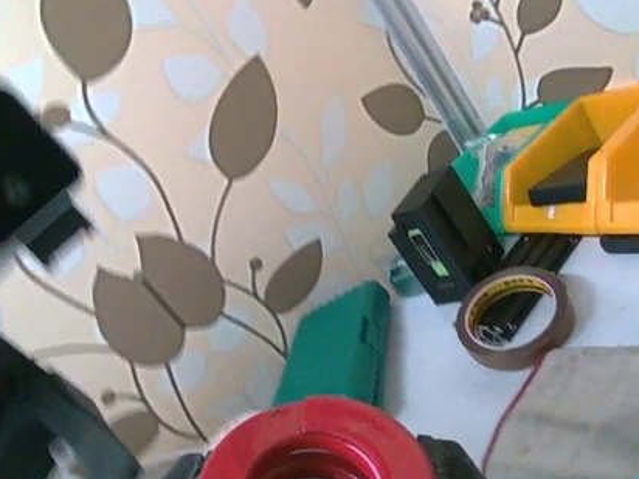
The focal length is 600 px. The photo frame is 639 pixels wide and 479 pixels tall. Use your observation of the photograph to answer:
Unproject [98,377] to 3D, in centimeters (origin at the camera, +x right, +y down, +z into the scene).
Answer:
(-24.9, 15.5, 66.3)

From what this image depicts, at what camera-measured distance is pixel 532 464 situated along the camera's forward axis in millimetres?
397

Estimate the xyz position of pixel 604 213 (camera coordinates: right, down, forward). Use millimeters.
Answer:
(254, -23, 544)

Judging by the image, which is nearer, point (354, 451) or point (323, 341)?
point (354, 451)

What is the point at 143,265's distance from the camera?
68.1cm

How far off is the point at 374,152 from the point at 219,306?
0.29 meters

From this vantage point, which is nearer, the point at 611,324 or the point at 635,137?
the point at 611,324

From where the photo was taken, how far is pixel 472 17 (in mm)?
737

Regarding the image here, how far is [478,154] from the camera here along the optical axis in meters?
0.76

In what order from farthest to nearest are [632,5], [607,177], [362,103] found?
1. [362,103]
2. [632,5]
3. [607,177]

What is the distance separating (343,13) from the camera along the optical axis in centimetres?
78.4

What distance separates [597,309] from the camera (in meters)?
0.51

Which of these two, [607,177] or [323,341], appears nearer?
[607,177]

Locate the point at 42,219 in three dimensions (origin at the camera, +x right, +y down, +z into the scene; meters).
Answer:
(-0.086, -0.006, 0.184)

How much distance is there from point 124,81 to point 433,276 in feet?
1.31

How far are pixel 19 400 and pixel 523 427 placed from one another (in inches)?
13.88

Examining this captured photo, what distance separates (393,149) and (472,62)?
147mm

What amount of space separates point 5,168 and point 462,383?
17.59 inches

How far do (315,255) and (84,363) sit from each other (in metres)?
0.31

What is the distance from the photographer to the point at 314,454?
0.09 metres

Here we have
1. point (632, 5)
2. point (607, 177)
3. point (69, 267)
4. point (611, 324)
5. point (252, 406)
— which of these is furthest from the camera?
point (252, 406)

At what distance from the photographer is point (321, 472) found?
88 mm

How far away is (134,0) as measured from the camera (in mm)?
665
